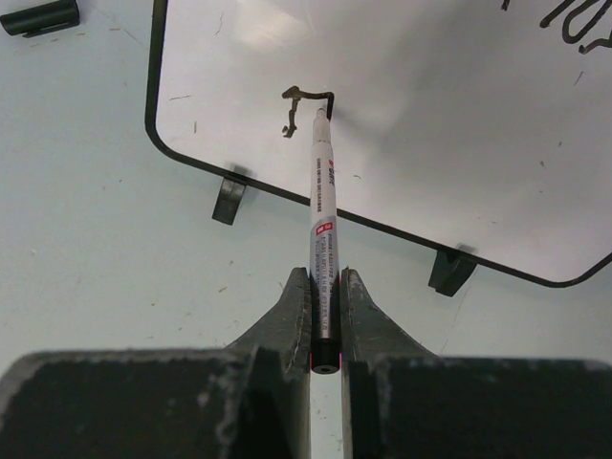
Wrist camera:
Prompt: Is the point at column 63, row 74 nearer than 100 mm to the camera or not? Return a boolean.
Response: False

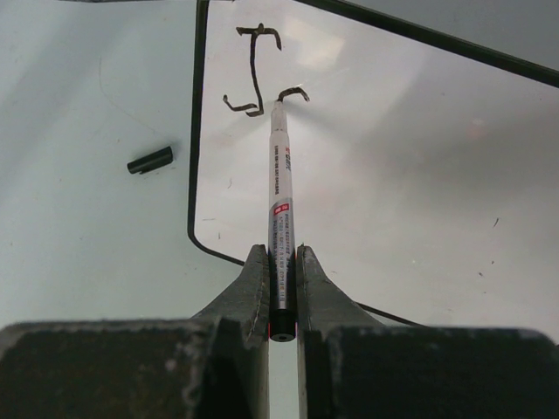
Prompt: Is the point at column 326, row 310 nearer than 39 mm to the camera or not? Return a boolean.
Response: False

